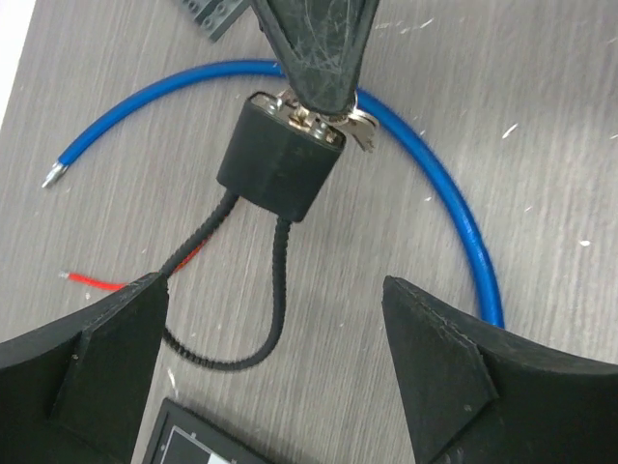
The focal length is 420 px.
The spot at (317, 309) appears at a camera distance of 28.7 cm.
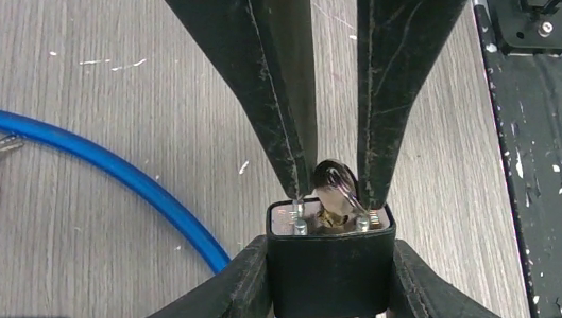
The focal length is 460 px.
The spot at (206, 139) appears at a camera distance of 29.4 cm.
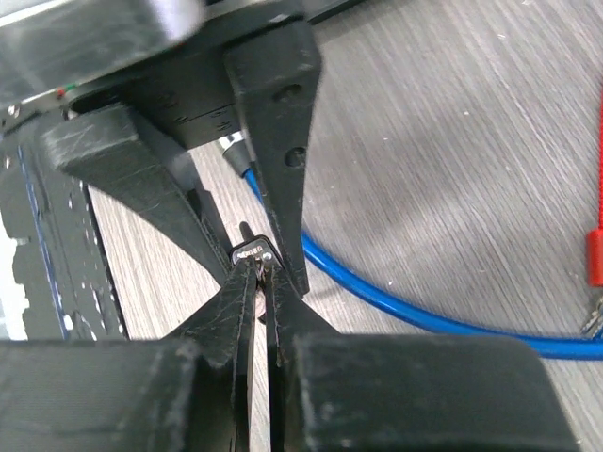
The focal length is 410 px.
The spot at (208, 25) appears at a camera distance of 9.1 cm.
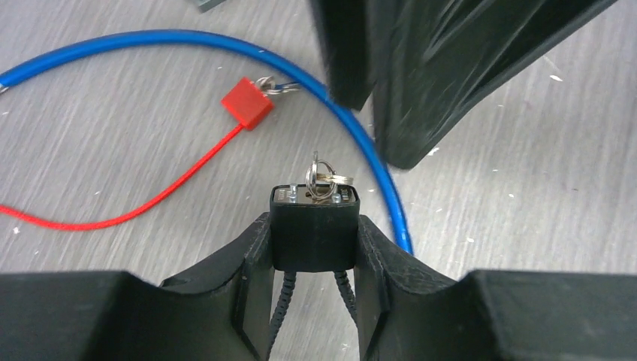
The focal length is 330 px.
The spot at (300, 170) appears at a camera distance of 27.3 cm.
